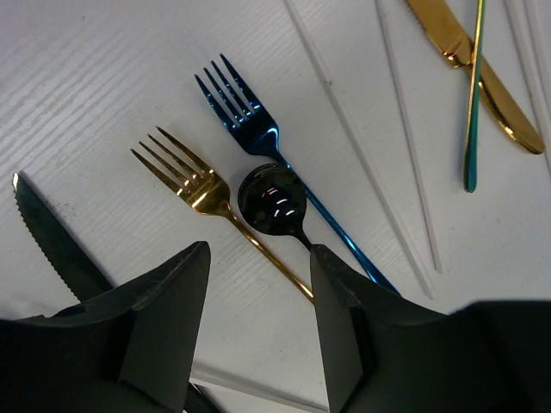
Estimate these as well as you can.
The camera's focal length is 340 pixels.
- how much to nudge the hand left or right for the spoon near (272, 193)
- right by 0.005 metres
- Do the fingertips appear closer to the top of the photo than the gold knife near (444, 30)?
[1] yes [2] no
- [2] no
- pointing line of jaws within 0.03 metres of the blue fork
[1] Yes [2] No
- [1] Yes
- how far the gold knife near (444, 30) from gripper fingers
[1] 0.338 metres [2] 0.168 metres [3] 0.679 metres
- [2] 0.168 metres
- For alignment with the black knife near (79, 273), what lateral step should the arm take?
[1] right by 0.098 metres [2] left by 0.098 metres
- [2] left by 0.098 metres
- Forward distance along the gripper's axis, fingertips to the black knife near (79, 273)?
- 0.006 metres
